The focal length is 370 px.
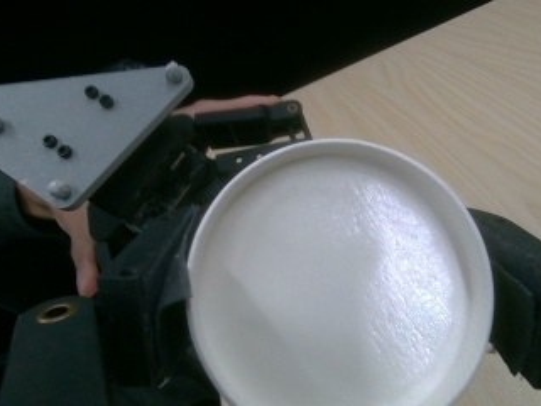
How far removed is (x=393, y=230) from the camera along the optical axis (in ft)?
0.26

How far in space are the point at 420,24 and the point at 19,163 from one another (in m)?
0.52

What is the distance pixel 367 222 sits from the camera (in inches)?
3.12

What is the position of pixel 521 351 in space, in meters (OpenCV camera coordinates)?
(0.050, 0.030, 0.070)

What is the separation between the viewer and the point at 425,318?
74 mm

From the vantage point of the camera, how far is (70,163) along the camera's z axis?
0.12 m

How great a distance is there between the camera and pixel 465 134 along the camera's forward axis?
0.31 m

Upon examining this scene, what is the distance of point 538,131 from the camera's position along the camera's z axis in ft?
0.92

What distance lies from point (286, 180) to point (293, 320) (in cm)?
3.0

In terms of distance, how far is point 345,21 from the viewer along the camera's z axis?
486mm

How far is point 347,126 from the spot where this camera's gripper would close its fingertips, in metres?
0.28

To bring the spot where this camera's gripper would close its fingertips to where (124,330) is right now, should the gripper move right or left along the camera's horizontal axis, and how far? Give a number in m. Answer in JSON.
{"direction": "left", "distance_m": 0.041}

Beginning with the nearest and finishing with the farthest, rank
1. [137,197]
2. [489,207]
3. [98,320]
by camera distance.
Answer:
[98,320] < [137,197] < [489,207]

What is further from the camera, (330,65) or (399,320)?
(330,65)

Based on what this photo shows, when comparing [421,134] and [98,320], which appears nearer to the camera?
[98,320]

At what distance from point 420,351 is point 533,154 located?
0.879 feet

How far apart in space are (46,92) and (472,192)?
267mm

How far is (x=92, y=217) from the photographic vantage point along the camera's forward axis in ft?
0.55

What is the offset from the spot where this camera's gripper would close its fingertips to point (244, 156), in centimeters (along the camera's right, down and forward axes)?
(-2.8, -2.9, 7.0)

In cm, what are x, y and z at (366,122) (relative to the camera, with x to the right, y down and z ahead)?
(9.6, -8.0, 36.3)

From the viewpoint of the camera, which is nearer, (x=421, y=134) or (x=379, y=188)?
(x=379, y=188)

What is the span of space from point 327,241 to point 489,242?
38 mm

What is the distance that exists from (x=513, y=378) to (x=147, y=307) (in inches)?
7.97

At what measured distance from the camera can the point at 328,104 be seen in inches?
15.98

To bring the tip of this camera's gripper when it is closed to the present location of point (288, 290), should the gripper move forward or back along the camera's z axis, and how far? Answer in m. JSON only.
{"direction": "back", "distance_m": 0.034}

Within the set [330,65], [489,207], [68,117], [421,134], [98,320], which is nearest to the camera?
[98,320]

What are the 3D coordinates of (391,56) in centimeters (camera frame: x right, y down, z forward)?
(14.4, -17.4, 42.7)
